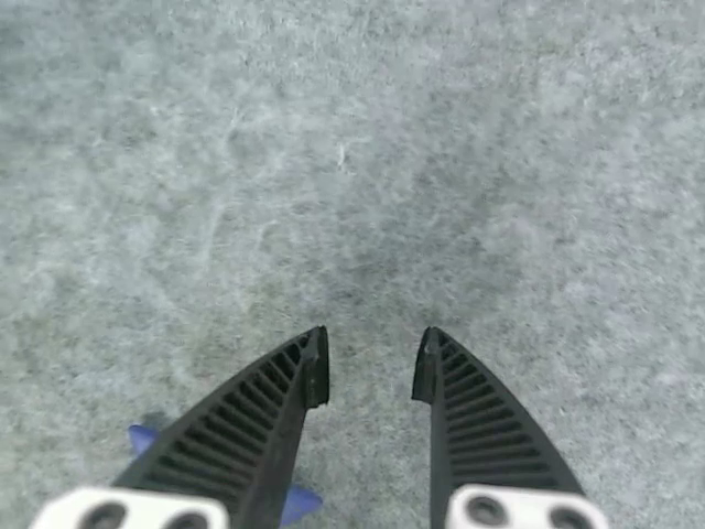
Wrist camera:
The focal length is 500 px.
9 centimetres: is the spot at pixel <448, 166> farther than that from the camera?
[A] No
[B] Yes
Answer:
[B]
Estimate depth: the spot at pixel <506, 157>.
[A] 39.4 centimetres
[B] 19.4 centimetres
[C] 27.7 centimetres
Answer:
[B]
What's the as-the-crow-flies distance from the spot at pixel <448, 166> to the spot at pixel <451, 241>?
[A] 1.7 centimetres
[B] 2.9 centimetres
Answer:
[B]
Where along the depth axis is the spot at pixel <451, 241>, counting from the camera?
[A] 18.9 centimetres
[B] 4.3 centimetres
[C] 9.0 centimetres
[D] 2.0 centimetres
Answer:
[A]
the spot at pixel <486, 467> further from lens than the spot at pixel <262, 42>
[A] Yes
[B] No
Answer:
[B]
